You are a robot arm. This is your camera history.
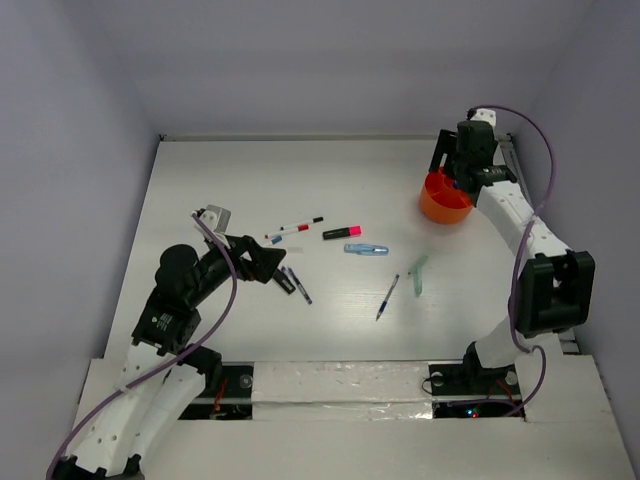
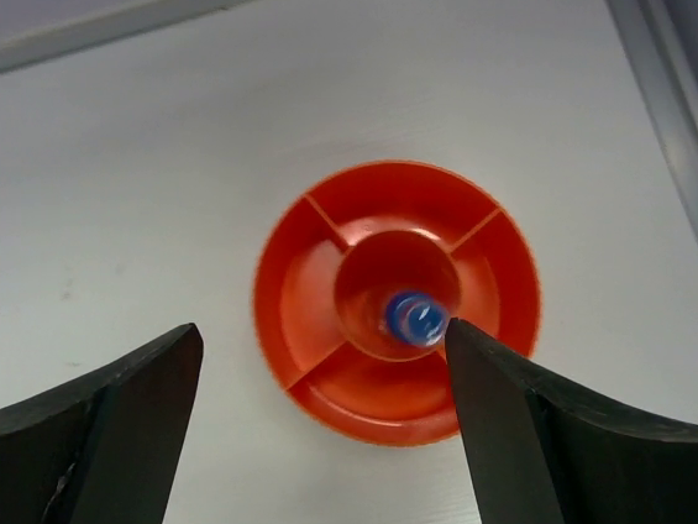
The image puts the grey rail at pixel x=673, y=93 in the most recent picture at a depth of 37.8 centimetres.
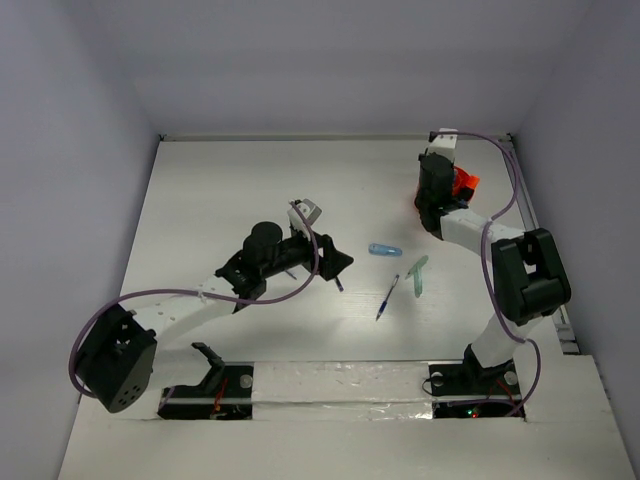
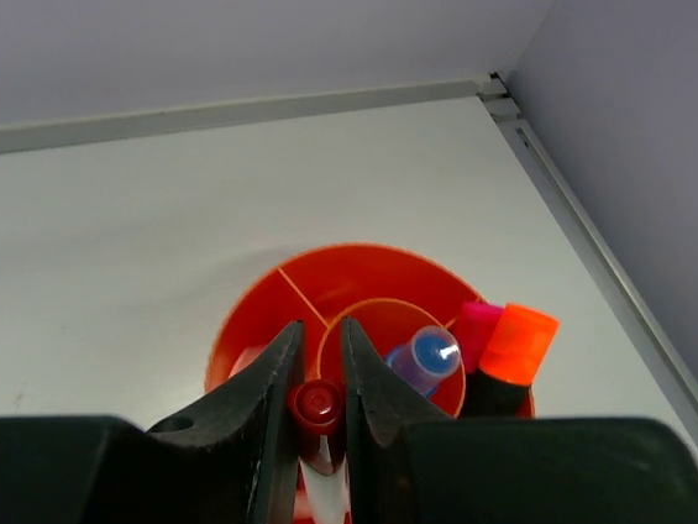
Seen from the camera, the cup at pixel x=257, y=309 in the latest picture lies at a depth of 23.0 centimetres.
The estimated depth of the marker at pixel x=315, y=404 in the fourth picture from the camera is 9.6 centimetres.
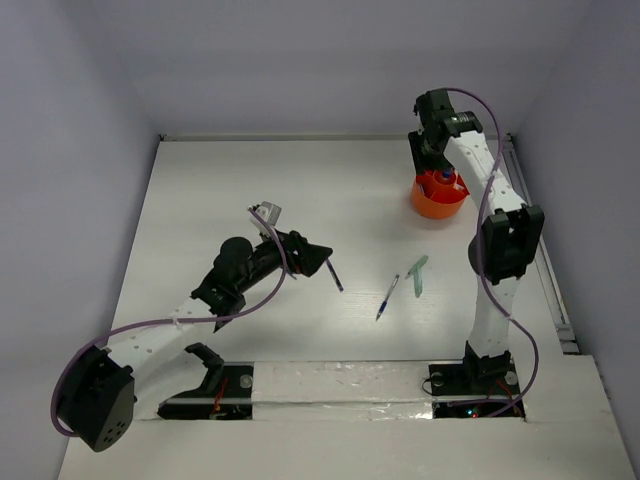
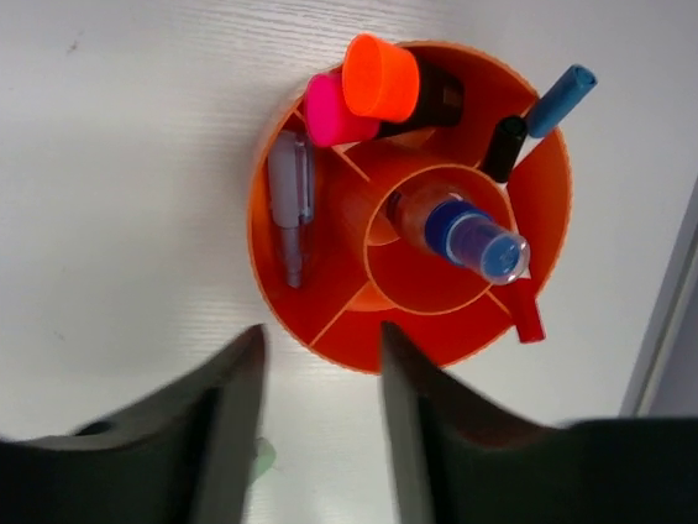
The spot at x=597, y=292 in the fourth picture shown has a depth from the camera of 38.7 centimetres.
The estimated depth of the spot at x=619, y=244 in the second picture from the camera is 34.8 centimetres.
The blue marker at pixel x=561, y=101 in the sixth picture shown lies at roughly 19.8 centimetres from the camera.
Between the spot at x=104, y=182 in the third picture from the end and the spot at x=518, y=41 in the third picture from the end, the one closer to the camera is the spot at x=104, y=182 in the third picture from the end.
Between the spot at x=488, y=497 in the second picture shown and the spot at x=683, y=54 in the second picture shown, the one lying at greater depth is the spot at x=683, y=54 in the second picture shown.
